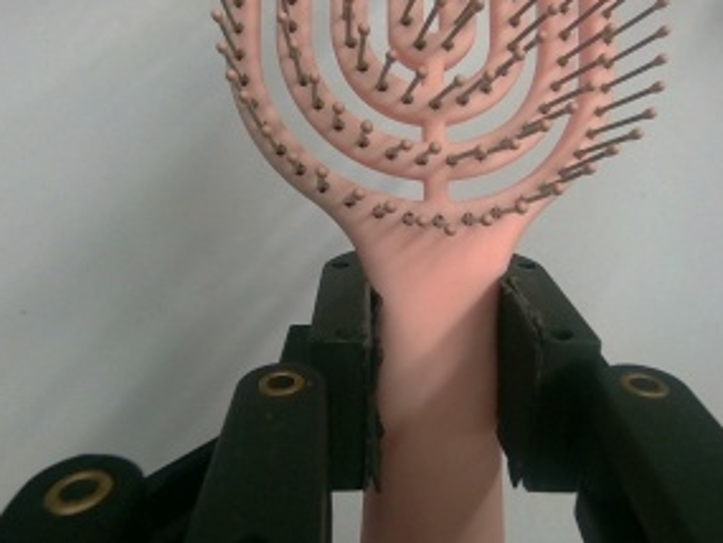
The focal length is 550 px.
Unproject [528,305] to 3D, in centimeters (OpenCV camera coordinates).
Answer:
(2.6, 0.5, 8.3)

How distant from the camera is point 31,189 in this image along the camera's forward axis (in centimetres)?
18.6

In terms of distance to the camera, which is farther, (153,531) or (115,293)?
(115,293)

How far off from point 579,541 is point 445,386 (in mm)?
111

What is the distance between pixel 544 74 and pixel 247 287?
125 mm

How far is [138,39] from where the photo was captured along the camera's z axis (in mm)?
213

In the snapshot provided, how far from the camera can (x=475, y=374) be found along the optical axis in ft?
0.296

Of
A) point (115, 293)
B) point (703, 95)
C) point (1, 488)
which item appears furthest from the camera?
point (703, 95)

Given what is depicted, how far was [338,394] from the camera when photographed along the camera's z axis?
78mm

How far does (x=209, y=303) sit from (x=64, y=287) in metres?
0.044

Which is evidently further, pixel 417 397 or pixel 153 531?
pixel 417 397

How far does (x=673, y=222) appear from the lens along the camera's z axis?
21.0cm

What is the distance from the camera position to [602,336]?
0.622 ft

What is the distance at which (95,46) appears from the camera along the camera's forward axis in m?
0.209

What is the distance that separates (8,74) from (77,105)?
2.8 cm

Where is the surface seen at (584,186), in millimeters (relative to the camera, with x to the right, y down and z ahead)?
(87, -33, 211)

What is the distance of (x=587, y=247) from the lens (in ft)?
0.662

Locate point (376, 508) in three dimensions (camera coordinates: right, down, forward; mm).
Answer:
(3, 40, 94)

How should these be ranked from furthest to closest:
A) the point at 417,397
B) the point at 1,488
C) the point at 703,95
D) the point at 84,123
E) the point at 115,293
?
the point at 703,95
the point at 84,123
the point at 115,293
the point at 1,488
the point at 417,397

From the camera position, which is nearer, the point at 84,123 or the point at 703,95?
the point at 84,123

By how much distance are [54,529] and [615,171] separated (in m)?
0.218

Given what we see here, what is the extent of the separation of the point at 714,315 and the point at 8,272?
241mm

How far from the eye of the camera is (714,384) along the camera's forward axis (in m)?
0.187
